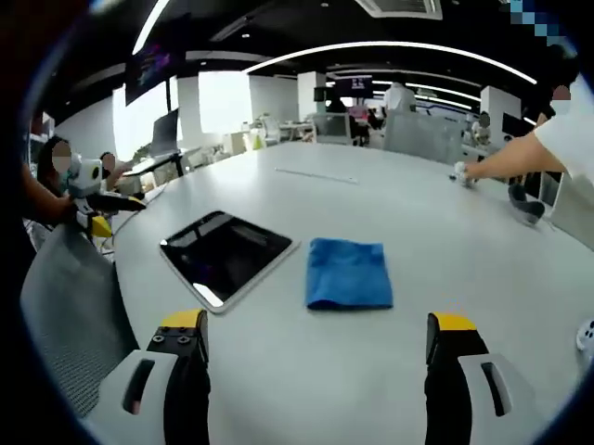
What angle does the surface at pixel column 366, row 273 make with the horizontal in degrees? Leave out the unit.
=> 4
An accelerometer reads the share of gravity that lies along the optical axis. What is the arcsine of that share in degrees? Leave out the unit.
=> 31
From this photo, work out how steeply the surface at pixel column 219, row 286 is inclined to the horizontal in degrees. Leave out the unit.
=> 1
